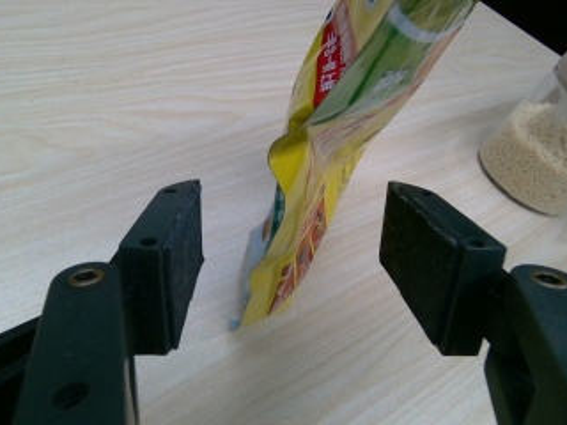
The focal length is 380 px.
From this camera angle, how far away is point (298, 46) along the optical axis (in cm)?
33.1

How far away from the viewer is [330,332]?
0.174 meters

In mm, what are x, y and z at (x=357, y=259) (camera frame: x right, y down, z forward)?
(39, 25, 205)

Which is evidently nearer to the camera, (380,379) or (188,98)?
(380,379)

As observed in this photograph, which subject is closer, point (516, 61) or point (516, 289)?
point (516, 289)

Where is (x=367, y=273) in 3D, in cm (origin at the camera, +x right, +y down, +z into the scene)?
(4.3, 3.2, 20.2)

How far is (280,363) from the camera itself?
158mm

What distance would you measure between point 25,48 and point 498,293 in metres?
0.276

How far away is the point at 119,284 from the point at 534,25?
76.5cm

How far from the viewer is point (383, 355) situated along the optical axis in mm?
175

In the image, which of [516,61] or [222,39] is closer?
[222,39]

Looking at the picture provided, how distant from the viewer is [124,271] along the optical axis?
7.5cm

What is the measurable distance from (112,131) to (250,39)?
15.9 cm

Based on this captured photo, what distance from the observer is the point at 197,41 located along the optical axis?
0.947ft

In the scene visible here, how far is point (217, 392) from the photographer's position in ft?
0.472

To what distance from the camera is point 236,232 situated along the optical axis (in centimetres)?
19.2

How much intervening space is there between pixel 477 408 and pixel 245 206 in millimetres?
143
